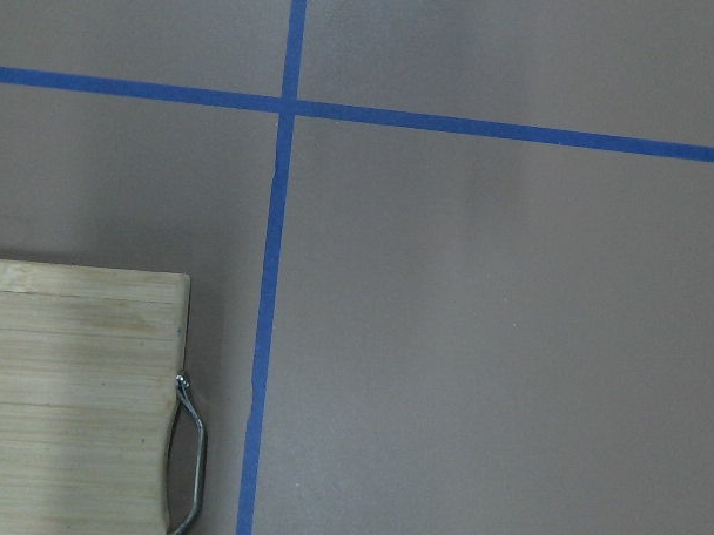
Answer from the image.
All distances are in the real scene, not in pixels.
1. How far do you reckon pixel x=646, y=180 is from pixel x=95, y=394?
Approx. 38.4 centimetres
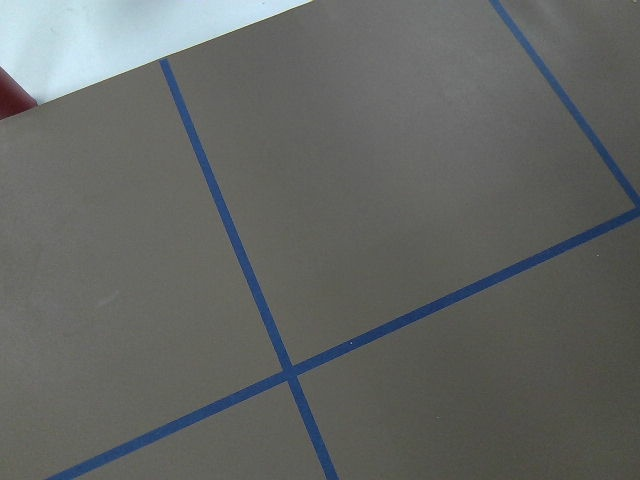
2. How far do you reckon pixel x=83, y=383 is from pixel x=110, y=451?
Approx. 7.0 centimetres
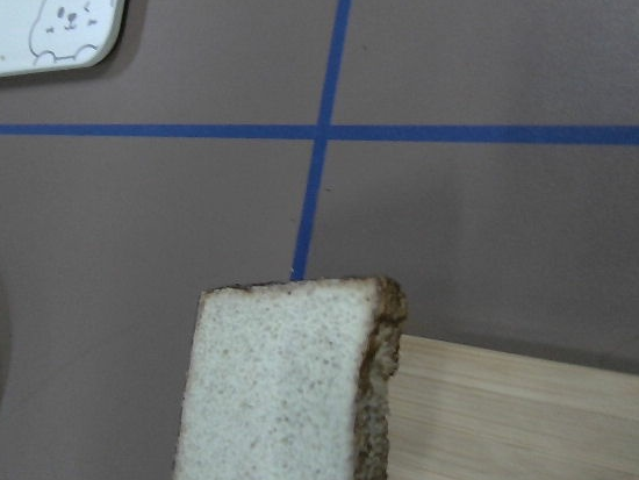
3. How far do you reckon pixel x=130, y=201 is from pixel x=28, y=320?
Approx. 14.4 centimetres
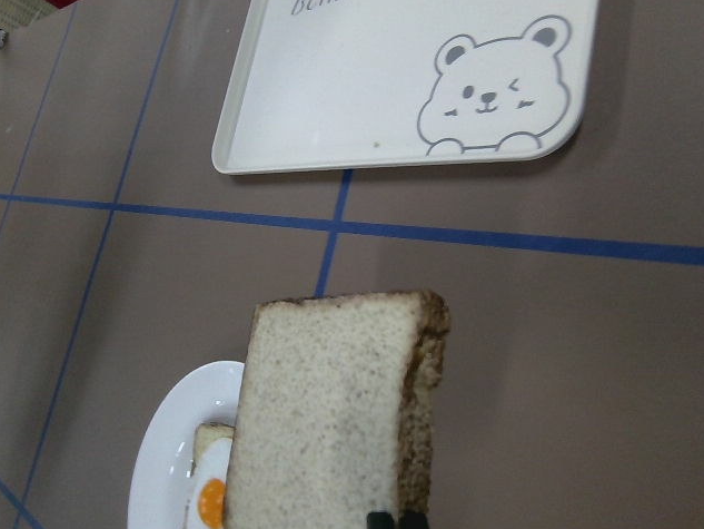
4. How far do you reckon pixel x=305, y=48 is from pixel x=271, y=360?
Approx. 44.0 centimetres
